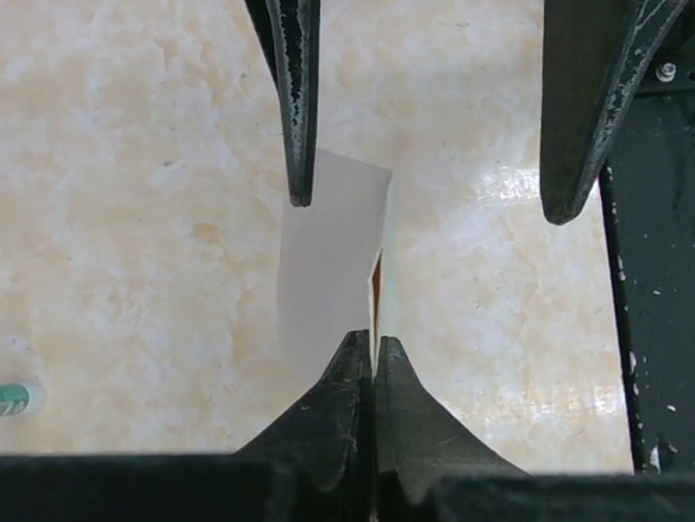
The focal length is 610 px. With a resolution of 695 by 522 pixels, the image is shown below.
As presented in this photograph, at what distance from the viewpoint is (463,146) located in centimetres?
42.8

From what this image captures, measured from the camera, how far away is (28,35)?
453mm

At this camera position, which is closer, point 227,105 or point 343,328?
point 343,328

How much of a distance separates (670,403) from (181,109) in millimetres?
394

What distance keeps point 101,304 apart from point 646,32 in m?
0.383

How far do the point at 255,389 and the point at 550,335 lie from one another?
20.2 centimetres

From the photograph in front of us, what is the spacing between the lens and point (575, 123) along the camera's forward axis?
0.136 metres

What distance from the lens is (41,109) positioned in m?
0.443

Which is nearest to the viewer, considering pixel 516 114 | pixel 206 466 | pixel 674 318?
pixel 206 466

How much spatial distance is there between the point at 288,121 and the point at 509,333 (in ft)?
1.024

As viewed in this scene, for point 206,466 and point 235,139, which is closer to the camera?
point 206,466

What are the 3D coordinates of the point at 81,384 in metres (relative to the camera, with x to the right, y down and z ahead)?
(-0.178, 0.083, 0.409)

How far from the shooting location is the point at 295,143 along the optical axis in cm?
13.0

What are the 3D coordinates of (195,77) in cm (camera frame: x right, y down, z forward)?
(-11.0, -13.2, 44.3)

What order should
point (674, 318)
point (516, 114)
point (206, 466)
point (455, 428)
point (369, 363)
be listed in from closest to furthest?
point (206, 466), point (455, 428), point (369, 363), point (674, 318), point (516, 114)

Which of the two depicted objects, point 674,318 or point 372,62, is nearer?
point 674,318

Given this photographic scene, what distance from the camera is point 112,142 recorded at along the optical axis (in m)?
0.437

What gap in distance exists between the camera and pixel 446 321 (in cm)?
40.7

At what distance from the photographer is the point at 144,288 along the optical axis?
41.8 centimetres

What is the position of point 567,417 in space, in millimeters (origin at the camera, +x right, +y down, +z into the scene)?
(146, 104, 394)

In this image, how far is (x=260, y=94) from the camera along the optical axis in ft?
1.440

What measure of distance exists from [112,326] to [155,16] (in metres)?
0.229
